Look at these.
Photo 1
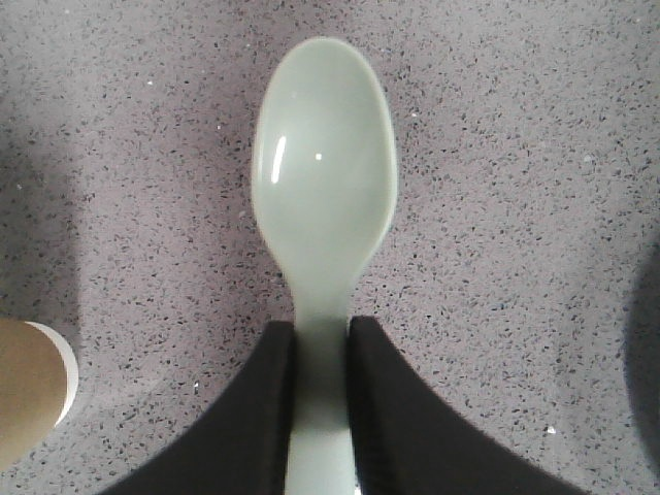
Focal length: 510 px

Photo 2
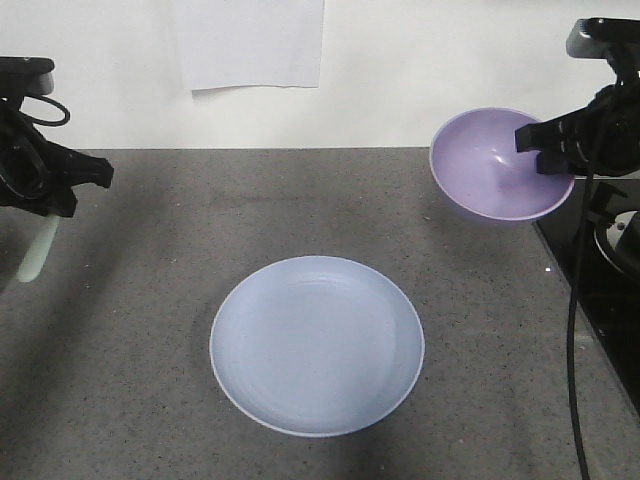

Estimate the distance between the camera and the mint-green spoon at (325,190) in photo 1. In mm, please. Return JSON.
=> {"result_mm": 130}
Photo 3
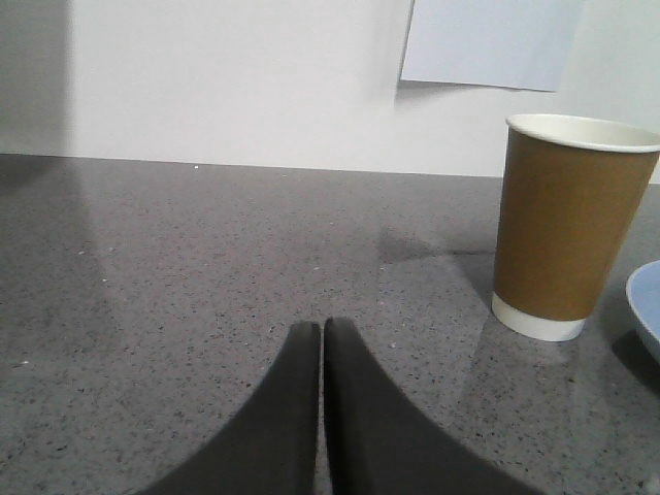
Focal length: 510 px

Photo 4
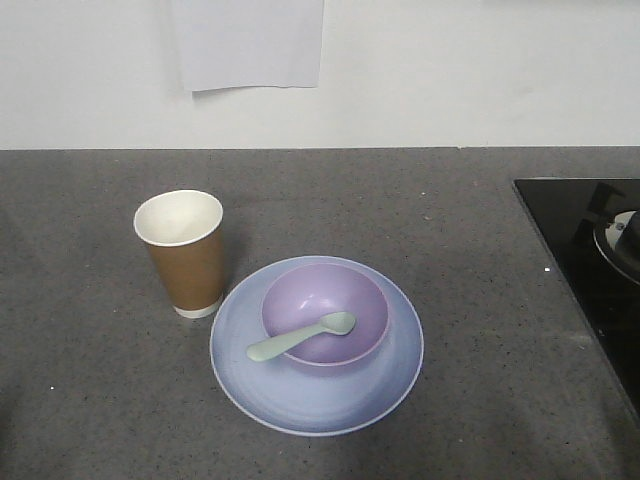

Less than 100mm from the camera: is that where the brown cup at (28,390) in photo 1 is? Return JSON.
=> {"result": false}
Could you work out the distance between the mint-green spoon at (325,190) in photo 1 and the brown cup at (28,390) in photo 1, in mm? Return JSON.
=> {"result_mm": 158}
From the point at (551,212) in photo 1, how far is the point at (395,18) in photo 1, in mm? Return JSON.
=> {"result_mm": 132}
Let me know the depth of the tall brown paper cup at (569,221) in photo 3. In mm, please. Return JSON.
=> {"result_mm": 290}
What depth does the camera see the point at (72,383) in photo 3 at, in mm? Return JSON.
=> {"result_mm": 254}
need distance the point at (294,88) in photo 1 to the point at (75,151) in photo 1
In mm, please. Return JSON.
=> {"result_mm": 175}
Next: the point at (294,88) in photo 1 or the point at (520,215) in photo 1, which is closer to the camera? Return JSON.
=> {"result": "point at (294,88) in photo 1"}
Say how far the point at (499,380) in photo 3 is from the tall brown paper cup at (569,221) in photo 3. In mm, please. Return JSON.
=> {"result_mm": 97}
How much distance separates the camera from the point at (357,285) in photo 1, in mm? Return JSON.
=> {"result_mm": 261}
